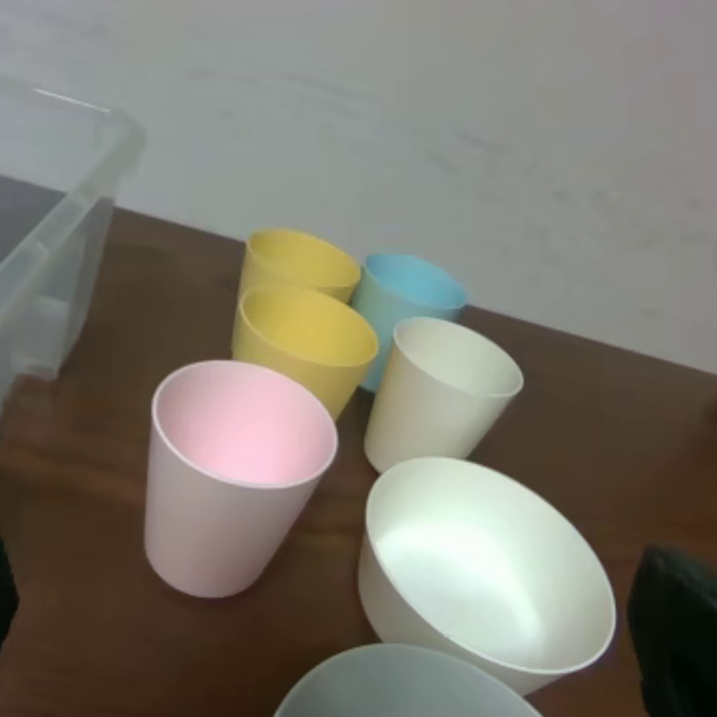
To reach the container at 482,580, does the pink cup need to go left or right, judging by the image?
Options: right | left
right
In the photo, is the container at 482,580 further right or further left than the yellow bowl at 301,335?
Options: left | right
right
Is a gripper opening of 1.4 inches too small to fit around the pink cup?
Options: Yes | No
Yes
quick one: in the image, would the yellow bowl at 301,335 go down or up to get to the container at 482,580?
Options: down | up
down
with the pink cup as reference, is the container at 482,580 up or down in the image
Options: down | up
down
